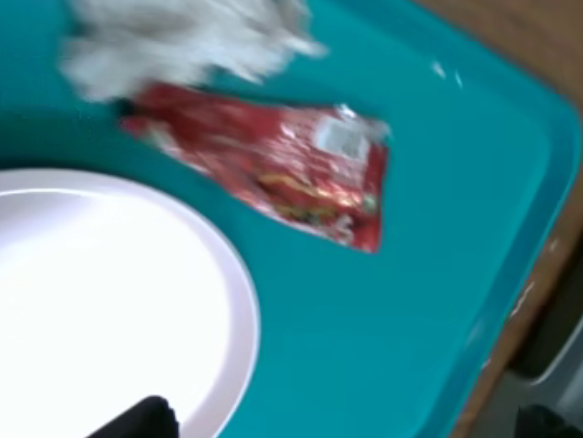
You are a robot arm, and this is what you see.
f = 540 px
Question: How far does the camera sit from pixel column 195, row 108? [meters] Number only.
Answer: 0.219

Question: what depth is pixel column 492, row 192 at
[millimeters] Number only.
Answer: 345

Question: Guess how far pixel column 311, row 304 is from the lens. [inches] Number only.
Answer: 12.2

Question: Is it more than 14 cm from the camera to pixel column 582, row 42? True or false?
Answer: True.

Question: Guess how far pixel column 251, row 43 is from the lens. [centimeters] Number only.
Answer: 18.8

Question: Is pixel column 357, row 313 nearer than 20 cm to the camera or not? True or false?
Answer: False.

